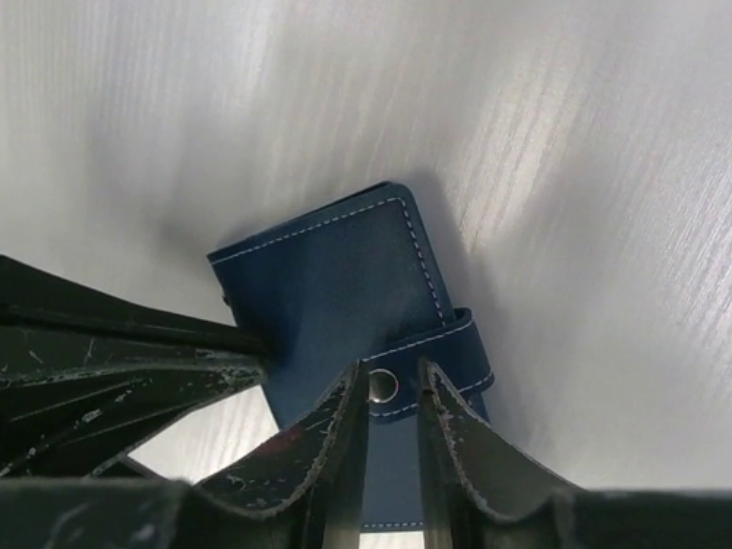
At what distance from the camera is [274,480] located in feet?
0.246

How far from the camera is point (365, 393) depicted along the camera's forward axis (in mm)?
124

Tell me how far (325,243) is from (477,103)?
0.192 ft

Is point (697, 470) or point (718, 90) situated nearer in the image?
point (718, 90)

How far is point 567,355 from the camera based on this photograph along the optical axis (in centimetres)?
16.0

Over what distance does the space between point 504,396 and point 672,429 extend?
0.048 m

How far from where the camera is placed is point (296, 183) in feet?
0.603

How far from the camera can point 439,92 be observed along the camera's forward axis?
0.157 metres

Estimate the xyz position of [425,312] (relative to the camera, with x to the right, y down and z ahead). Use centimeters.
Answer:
(1.7, 1.1, 16.3)

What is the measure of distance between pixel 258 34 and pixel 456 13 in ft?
0.202

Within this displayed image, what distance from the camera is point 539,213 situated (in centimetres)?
15.3

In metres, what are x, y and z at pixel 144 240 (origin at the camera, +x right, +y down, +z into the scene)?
(-0.082, -0.012, 0.219)

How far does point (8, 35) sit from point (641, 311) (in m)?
0.237

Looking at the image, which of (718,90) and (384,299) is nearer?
(718,90)

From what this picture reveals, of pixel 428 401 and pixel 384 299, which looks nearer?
pixel 428 401

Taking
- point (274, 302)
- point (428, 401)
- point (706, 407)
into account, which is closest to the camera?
point (428, 401)

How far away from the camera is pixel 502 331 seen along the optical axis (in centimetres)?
16.6

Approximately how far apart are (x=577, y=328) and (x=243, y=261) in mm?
104

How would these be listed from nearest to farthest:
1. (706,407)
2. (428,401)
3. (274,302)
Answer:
(428,401)
(706,407)
(274,302)

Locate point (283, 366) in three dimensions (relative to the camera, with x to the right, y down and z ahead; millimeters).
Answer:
(-27, 31, 190)

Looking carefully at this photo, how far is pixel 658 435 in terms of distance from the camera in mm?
154

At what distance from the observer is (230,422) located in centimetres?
22.6

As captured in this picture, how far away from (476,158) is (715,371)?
0.279 ft
